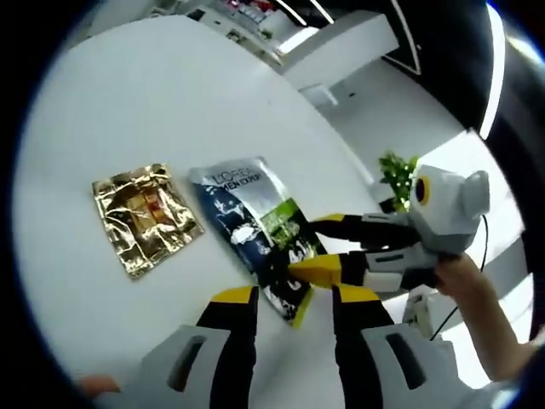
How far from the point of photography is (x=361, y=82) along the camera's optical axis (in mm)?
2503

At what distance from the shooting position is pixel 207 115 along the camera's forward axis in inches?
6.92

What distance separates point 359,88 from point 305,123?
3.005m

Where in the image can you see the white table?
(128, 102)

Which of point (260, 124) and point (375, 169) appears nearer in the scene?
point (260, 124)

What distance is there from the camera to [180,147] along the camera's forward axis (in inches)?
5.05

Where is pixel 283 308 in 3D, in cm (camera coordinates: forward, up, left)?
(13.6, -8.3, 0.5)

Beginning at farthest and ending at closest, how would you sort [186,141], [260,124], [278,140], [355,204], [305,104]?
[305,104] → [355,204] → [278,140] → [260,124] → [186,141]

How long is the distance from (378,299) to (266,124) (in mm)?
297

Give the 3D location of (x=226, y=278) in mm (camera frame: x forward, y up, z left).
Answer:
(114, -48, 44)

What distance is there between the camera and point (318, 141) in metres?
0.532

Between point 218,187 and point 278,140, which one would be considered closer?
point 218,187

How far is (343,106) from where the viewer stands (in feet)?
8.929

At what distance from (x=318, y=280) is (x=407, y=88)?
3.496 metres

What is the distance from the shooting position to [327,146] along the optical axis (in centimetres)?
60.7

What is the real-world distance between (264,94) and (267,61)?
2859mm

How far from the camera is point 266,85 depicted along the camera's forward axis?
1.419 feet

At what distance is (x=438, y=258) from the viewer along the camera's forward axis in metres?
0.114
